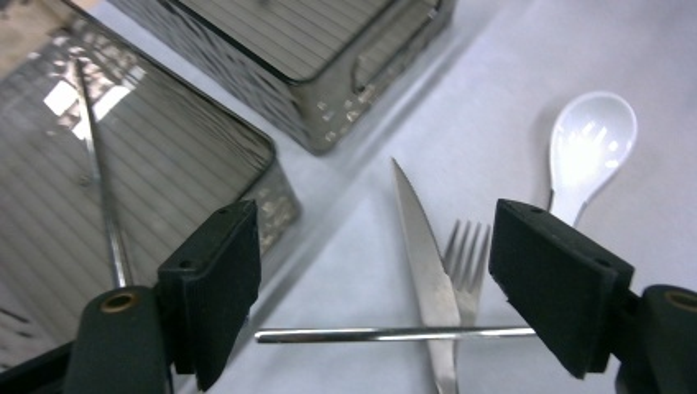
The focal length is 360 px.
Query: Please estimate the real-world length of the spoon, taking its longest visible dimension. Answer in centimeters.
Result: around 6.8 centimeters
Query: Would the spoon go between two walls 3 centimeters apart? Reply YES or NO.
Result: NO
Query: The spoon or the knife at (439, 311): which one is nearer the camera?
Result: the knife
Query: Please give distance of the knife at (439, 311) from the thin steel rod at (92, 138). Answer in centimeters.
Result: around 25.2 centimeters
